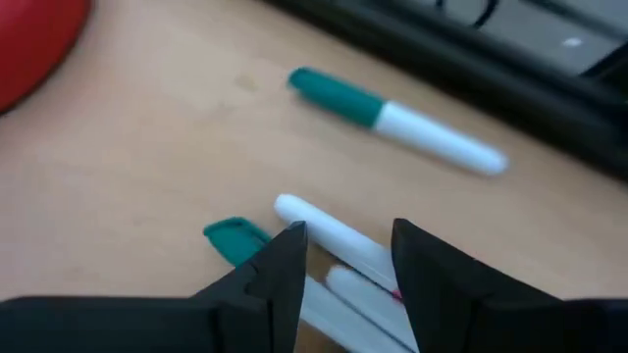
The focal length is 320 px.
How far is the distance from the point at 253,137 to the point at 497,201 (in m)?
0.105

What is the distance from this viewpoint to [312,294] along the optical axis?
0.115 metres

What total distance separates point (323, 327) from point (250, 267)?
5.6cm

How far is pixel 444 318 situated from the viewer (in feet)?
0.229

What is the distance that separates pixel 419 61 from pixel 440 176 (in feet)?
0.167

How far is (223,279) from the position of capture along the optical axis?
0.066 meters

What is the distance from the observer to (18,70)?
126mm

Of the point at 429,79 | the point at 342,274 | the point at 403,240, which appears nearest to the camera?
the point at 403,240

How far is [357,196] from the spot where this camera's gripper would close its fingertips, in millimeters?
24

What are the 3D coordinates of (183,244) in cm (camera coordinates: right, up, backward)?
(-5.1, -2.6, -12.4)

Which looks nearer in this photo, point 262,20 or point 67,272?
point 67,272

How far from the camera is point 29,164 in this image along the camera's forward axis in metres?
0.131

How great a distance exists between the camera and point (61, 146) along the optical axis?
0.434ft

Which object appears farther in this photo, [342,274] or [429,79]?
[429,79]

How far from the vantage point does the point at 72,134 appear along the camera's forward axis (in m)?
0.133

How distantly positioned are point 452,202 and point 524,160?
0.121ft

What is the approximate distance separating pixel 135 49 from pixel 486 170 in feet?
0.526

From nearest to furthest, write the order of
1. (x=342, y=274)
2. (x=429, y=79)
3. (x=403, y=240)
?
1. (x=403, y=240)
2. (x=342, y=274)
3. (x=429, y=79)

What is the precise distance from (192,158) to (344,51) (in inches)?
3.25

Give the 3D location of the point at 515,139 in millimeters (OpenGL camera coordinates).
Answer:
(86, 16, -136)

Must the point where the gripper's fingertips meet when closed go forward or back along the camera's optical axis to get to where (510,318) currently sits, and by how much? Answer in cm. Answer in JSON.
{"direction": "back", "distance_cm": 5.9}

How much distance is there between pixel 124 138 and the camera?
0.134 meters

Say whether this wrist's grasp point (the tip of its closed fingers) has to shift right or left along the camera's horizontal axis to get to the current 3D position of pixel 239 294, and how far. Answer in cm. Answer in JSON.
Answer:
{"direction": "left", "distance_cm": 2.4}

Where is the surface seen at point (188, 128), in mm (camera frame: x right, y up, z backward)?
(-54, 21, -136)

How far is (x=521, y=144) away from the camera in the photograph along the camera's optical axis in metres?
0.135

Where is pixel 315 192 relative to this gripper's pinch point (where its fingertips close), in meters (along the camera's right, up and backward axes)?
(-0.011, 0.012, -0.021)
